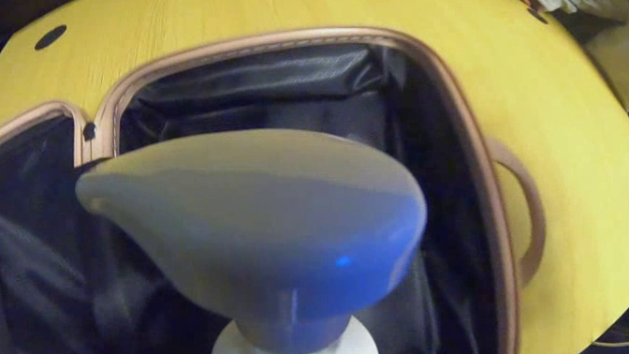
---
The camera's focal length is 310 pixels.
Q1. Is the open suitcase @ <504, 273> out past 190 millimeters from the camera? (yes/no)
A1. no

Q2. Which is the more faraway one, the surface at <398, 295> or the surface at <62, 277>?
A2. The surface at <398, 295> is the more distant one.

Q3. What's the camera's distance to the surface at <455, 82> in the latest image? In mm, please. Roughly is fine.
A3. I'd estimate 170 millimeters.

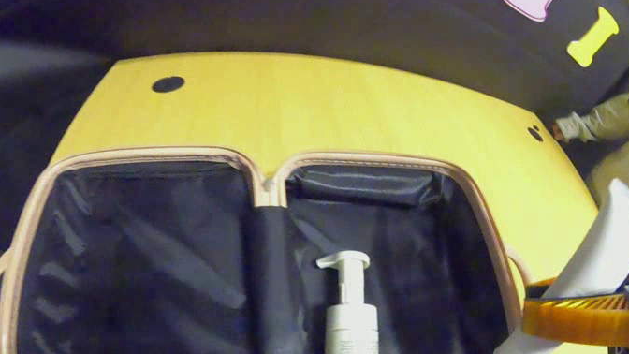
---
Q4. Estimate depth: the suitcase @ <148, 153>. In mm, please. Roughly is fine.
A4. Close to 252 millimeters.

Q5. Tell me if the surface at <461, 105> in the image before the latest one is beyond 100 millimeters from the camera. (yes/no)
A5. yes

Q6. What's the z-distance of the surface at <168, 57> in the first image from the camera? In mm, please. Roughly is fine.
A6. Around 164 millimeters.

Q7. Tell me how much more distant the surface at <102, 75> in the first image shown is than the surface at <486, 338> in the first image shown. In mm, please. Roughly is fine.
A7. Estimated 96 millimeters.

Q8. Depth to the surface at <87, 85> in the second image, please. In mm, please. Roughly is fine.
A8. 447 millimeters, roughly.

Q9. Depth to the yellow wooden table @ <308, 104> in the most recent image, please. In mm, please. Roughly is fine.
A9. Somewhere near 467 millimeters.

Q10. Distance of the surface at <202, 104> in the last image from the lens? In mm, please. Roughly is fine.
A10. 427 millimeters from the camera.

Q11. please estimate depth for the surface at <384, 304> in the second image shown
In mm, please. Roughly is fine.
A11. Its depth is about 252 millimeters.

